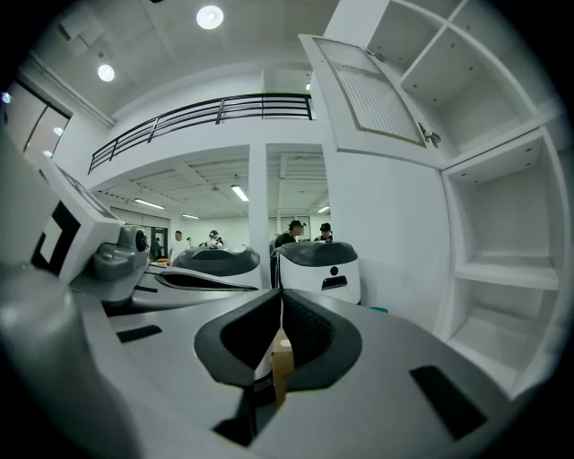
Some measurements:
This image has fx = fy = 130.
[request] Of the two, the point at <230, 253> and the point at <354, 151>, which is closest to the camera?
[reply] point at <354, 151>
[request] How do the point at <335, 179> and the point at <304, 155> compare, which is closer to the camera?
[reply] point at <335, 179>
[request] The point at <389, 302> or the point at <204, 108>, farther from camera?
[reply] point at <204, 108>
[request] Give me the depth of the point at <373, 140>. (Unit: m)
[reply] 0.205
[request] Estimate the real-world distance between the point at <304, 155> and the point at <204, 108>. (Unit: m)
[reply] 2.118
